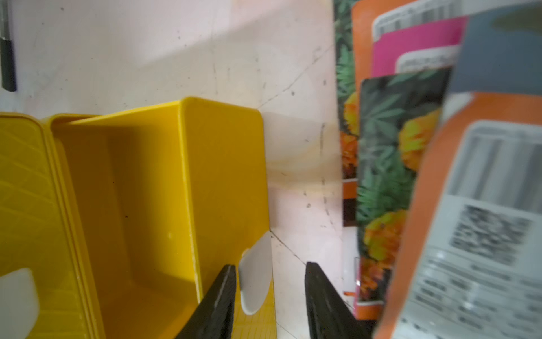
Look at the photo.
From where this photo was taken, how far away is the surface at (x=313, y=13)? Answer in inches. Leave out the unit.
4.3
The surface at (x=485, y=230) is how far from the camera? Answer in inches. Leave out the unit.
2.7
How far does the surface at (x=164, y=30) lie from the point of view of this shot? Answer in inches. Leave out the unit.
6.4
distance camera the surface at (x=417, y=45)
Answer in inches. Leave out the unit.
3.1
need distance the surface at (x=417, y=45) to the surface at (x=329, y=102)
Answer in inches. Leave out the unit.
1.7
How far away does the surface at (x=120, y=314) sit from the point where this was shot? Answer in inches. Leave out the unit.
7.4
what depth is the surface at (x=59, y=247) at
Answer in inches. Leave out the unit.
4.6
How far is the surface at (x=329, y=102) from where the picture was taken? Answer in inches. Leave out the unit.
4.4
